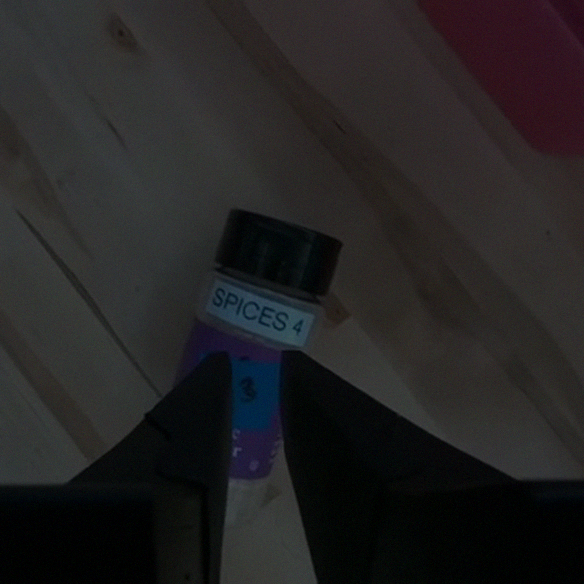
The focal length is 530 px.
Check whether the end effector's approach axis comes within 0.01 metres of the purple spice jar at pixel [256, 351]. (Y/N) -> N
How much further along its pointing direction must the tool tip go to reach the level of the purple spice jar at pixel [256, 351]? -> ~0.065 metres
